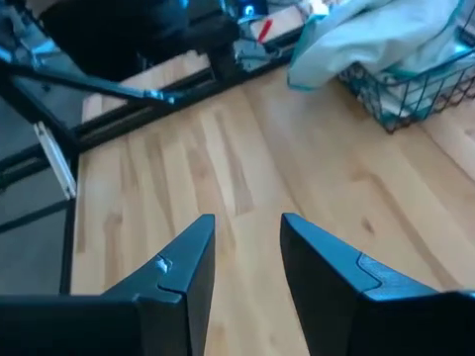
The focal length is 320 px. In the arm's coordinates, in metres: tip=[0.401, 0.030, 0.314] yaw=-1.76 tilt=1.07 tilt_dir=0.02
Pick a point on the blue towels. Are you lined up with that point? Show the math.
Blue towels: pixel (375, 40)
Going straight down, the gripper lands: below the picture
Error right in the picture: about 0.129 m
Error up in the picture: about 0.334 m
Picture right, in the arm's axes = (cos(yaw), sin(yaw)) = (cos(-1.76), sin(-1.76)) = (-0.188, -0.982)
Picture up, in the arm's axes = (-sin(yaw), cos(yaw)) = (0.982, -0.188)
Move = error right * picture right + error up * picture up = 0.129 * (-0.188, -0.982) + 0.334 * (0.982, -0.188) = (0.304, -0.189) m
Goal = tip + move = (0.401, 0.030) + (0.304, -0.189) = (0.705, -0.159) m
Length of the move = sqrt(0.304^2 + (-0.189)^2) = 0.358 m
Lined up (within 0.02 m)? 0.358 >= 0.02, so no
